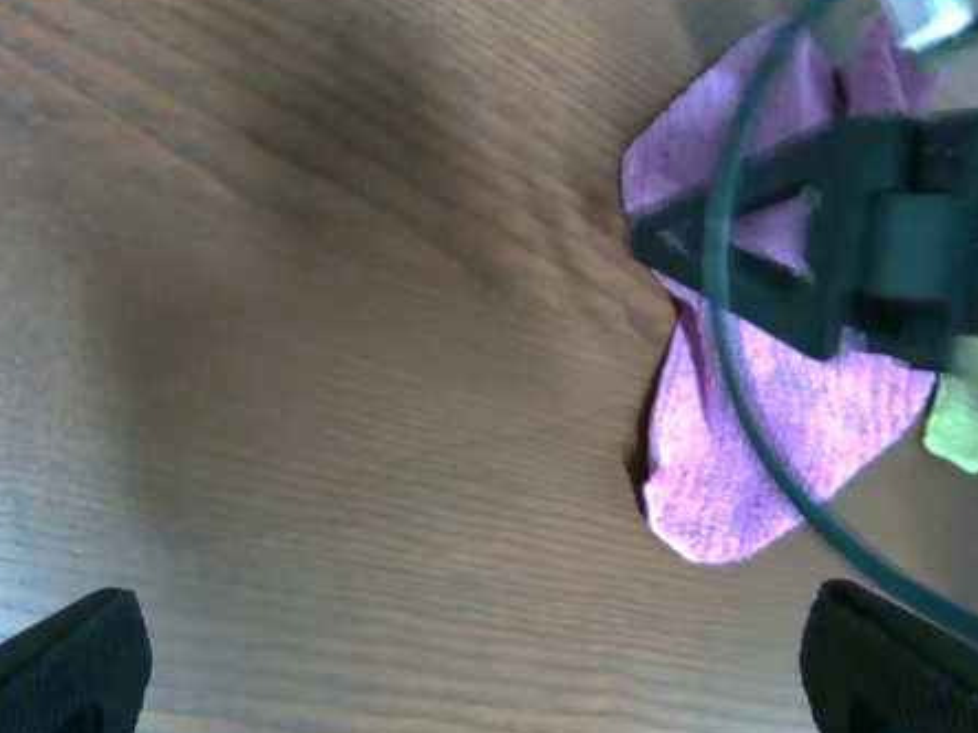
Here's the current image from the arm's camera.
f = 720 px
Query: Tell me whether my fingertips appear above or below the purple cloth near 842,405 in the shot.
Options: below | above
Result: below
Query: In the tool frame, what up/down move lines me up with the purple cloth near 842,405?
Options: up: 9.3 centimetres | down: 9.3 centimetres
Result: down: 9.3 centimetres
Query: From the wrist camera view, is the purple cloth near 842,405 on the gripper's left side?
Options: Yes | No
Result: No
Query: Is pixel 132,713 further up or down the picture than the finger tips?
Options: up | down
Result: down
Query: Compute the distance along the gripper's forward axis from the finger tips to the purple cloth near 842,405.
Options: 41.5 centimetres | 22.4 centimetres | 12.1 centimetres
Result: 22.4 centimetres
